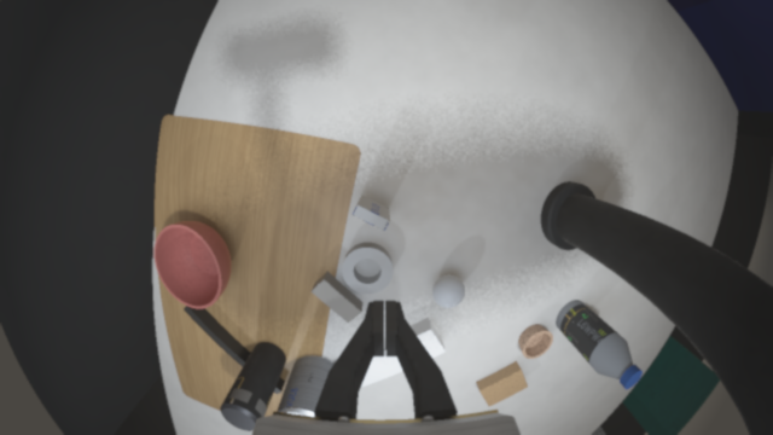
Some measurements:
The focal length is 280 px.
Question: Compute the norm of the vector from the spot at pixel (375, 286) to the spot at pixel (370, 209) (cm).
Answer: ~10.6 cm

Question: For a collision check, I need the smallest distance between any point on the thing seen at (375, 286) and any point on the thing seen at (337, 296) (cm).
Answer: ~1.2 cm

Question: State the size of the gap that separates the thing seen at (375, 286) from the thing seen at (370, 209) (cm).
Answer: ~3.3 cm

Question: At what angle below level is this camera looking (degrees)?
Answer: ~77 deg

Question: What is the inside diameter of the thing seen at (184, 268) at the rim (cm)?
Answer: ~10.2 cm

